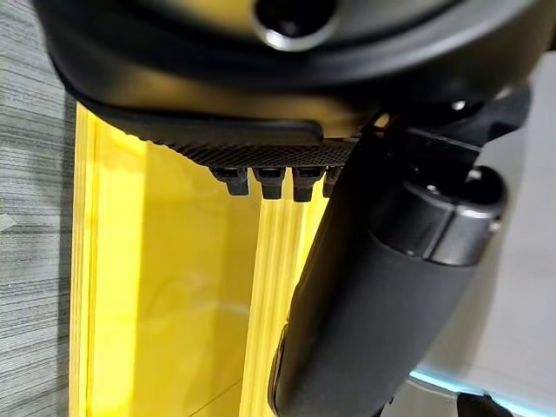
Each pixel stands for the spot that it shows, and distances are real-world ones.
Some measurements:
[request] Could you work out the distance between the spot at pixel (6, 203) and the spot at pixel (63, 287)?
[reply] around 20.1 cm
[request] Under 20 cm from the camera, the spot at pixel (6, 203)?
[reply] no
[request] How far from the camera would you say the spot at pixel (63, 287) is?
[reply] around 56.9 cm
